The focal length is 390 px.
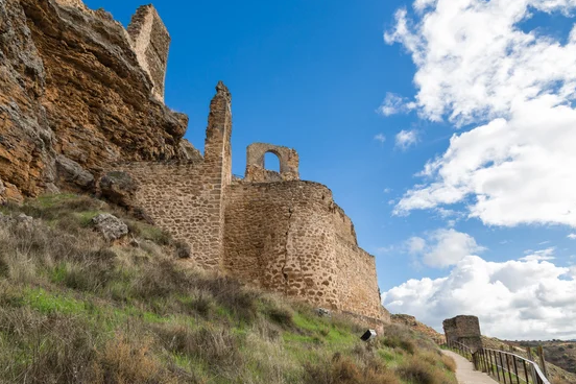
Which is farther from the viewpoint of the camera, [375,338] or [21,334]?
[375,338]

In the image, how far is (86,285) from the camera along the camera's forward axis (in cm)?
564

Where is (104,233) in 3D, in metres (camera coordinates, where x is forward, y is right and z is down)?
(9.18, -4.35, 0.98)

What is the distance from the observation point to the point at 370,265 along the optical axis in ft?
74.0

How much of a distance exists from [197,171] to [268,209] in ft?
9.90

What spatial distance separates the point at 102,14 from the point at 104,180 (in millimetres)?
10654

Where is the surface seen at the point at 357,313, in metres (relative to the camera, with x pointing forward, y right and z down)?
(16.99, 3.03, 5.31)

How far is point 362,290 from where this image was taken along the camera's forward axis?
1998 cm

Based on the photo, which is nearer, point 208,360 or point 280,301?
point 208,360

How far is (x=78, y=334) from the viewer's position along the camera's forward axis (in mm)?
3237

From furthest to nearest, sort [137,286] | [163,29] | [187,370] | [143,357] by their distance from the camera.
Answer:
[163,29] → [137,286] → [187,370] → [143,357]

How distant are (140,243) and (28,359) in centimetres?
780

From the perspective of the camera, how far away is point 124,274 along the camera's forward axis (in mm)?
6613

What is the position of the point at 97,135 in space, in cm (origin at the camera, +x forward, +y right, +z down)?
(1439, -707, -211)

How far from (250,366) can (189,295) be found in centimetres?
302

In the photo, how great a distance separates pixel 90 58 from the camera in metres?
14.1

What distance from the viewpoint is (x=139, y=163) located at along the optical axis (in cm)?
1465

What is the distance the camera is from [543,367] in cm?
738

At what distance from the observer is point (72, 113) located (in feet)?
44.9

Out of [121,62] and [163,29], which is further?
[163,29]

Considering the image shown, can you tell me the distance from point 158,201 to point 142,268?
707cm

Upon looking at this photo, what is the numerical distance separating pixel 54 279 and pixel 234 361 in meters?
3.18

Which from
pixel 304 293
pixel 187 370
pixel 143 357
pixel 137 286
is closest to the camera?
pixel 143 357
